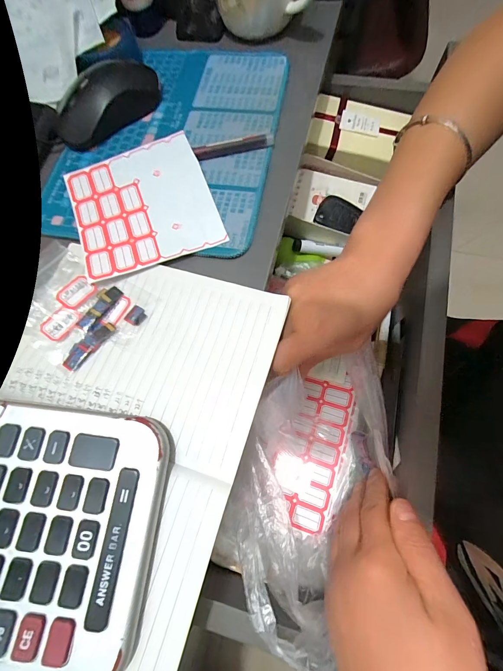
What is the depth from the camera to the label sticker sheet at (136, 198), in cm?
25.5
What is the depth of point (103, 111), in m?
0.276
